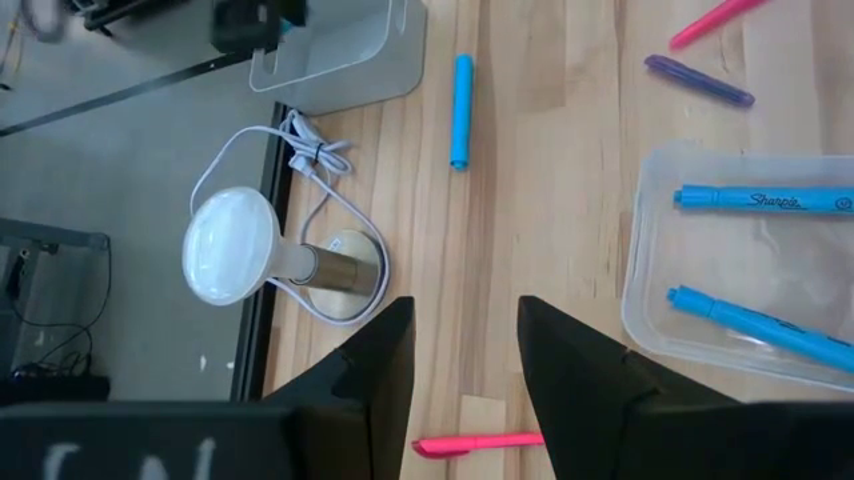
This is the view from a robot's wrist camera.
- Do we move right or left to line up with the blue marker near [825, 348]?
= right
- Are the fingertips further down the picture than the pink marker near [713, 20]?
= yes
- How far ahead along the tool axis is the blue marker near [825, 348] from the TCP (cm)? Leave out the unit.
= 13.4
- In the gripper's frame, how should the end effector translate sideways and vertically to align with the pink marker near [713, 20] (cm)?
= 22.0 to the right, 10.8 up
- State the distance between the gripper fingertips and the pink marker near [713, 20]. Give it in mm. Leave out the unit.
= 385
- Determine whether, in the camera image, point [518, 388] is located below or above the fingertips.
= below
